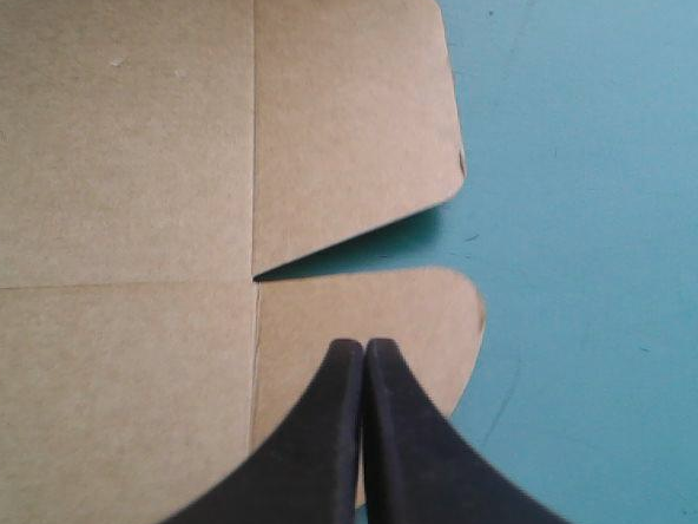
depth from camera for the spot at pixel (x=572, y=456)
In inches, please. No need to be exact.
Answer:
9
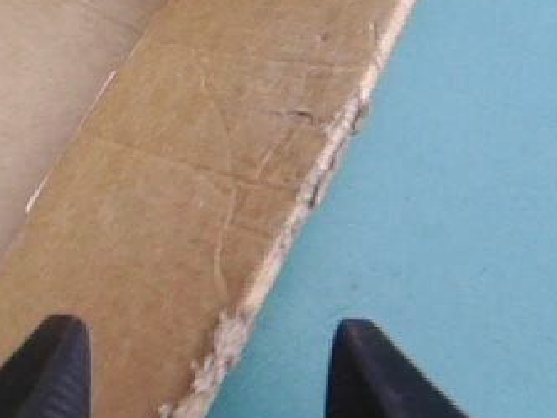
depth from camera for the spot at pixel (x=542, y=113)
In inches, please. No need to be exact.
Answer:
13
